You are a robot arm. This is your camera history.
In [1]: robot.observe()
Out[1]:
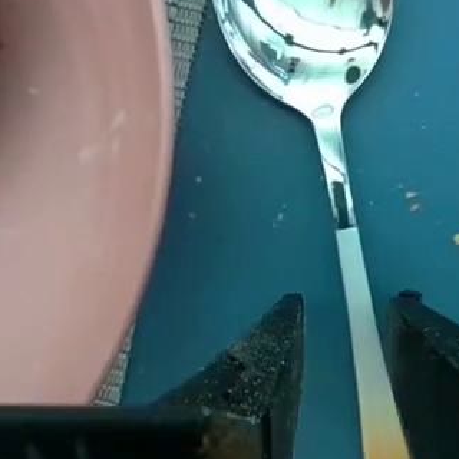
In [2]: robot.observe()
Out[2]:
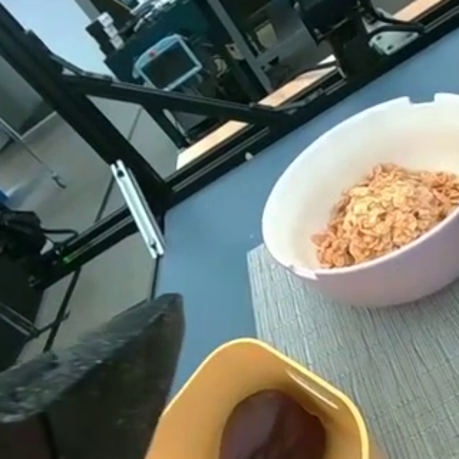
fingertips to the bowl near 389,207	242 mm
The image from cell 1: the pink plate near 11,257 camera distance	100 mm
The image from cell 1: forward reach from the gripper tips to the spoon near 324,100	16 mm
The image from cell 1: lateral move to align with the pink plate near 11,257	Left: 73 mm
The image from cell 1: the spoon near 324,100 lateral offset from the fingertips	Left: 4 mm
